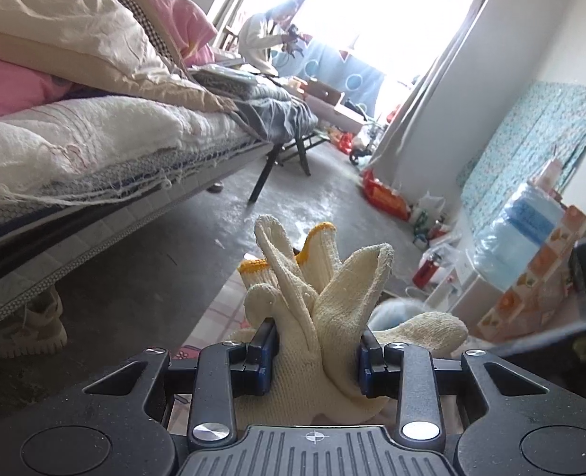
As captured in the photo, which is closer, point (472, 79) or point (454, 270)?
point (454, 270)

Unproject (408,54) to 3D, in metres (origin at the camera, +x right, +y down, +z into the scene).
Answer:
(1.168, -1.921, 3.220)

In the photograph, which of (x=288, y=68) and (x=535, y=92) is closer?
(x=535, y=92)

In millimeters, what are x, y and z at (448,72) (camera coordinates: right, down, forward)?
(1176, -1292, 2355)

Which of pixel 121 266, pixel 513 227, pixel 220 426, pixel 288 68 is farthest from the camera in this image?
pixel 288 68

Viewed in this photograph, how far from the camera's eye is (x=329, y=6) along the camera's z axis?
318.1 centimetres

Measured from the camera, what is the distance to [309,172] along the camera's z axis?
95.00 inches

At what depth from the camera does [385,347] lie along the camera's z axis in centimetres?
10.2

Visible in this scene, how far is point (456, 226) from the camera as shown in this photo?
2241 millimetres

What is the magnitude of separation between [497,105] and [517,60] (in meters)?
0.429

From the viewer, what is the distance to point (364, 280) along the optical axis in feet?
0.438

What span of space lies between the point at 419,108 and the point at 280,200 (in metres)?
1.468

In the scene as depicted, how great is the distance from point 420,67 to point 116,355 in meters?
3.652

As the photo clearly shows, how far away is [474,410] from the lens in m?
0.067

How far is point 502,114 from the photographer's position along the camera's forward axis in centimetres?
226.2

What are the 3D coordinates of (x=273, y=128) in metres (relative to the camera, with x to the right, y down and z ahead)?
(-0.058, -0.317, 1.006)

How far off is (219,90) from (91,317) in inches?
26.18

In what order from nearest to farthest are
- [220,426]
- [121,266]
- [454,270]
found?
[220,426] → [121,266] → [454,270]

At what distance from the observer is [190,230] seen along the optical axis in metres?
1.286

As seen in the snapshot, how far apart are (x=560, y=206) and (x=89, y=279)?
153.4cm

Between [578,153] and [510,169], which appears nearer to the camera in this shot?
[578,153]

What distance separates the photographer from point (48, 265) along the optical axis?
46.4 centimetres

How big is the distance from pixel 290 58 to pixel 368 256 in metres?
4.025
